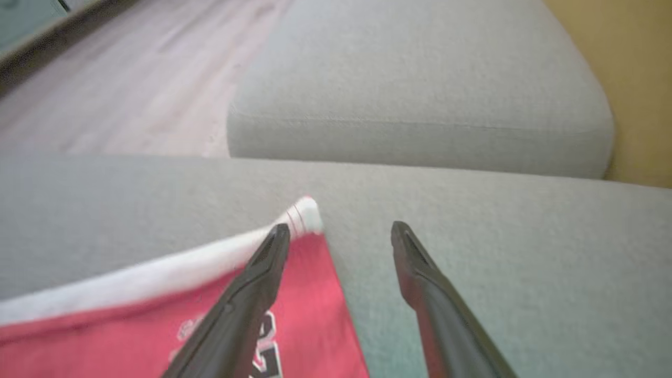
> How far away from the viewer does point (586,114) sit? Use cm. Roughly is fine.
30 cm.
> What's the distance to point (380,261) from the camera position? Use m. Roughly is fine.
The camera is 0.17 m from point (380,261).
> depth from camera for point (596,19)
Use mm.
The camera is 374 mm from point (596,19).
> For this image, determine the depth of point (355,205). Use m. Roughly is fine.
0.21 m.
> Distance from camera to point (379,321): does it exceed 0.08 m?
yes
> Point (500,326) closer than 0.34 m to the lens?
yes
